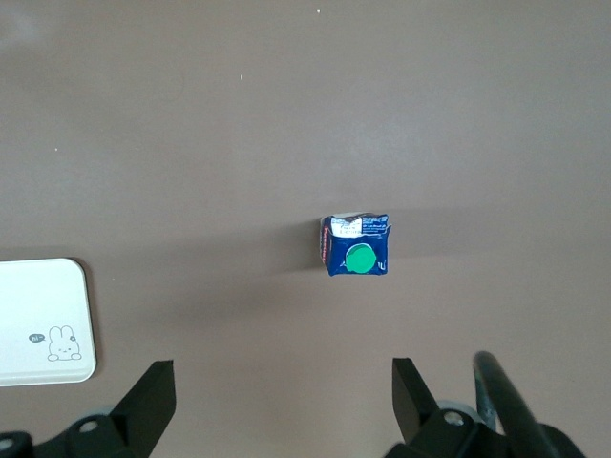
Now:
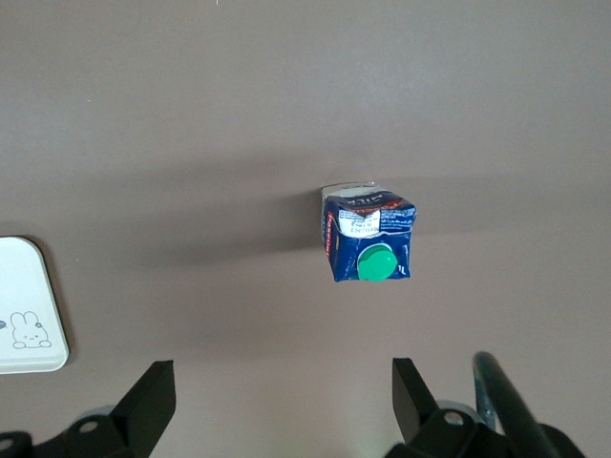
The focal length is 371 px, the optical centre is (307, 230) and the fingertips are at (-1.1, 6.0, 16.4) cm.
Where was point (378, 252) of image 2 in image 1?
[361, 248]
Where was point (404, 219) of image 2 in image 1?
[379, 224]
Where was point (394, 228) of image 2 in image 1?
[372, 231]
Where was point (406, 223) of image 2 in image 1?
[381, 227]
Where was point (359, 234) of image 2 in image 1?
[346, 234]
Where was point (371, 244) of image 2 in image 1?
[356, 243]
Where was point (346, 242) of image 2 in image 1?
[336, 242]
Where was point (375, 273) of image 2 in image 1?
[360, 266]
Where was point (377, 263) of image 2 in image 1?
[361, 258]
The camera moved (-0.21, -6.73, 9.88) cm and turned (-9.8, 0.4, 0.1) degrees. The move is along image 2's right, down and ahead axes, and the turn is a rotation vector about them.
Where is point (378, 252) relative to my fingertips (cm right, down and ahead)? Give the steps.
Same point in image 1: (361, 248)
Lens distortion: small
Corrected for the turn = (361, 248) rotated by (9.8, -0.4, -0.1) degrees = (359, 184)
Parallax in y = 184 - 252 = -68 px
Pixels from centre = 184 - 230 = -46 px
Depth = (focal length * move down - pixels from centre * move ahead) / parallax = (371 * (-6.73) - (-46) * 9.88) / (-68) = (-2496.83 - (-454.48)) / (-68) = -2042.35 / (-68) = 30.0 cm
Right of the camera = (x - centre x) * depth / focal length = (378 - 307) * 30.0 / 371 = 5.7 cm
Down from the camera = (y - centre y) * depth / focal length = (252 - 230) * 30.0 / 371 = 1.8 cm
Offset = (right, down, depth) - fingertips = (5.7, 1.8, 30.0) - (-1.1, 6.0, 16.4) = (6.8, -4.2, 13.6) cm
Between the fingers? no
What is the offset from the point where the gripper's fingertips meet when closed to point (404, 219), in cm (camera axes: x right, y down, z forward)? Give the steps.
Same point in image 1: (379, 224)
Lens distortion: small
Corrected for the turn = (379, 224) rotated by (9.8, -0.4, -0.1) degrees = (377, 160)
Parallax in y = 160 - 219 = -59 px
Pixels from centre = 160 - 230 = -70 px
Depth = (focal length * move down - pixels from centre * move ahead) / parallax = (371 * (-6.73) - (-70) * 9.88) / (-59) = (-2496.83 - (-691.6)) / (-59) = -1805.23 / (-59) = 30.6 cm
Right of the camera = (x - centre x) * depth / focal length = (404 - 307) * 30.6 / 371 = 8.0 cm
Down from the camera = (y - centre y) * depth / focal length = (219 - 230) * 30.6 / 371 = -0.9 cm
Offset = (right, down, depth) - fingertips = (8.0, -0.9, 30.6) - (-1.1, 6.0, 16.4) = (9.1, -6.9, 14.2) cm
Between the fingers? no
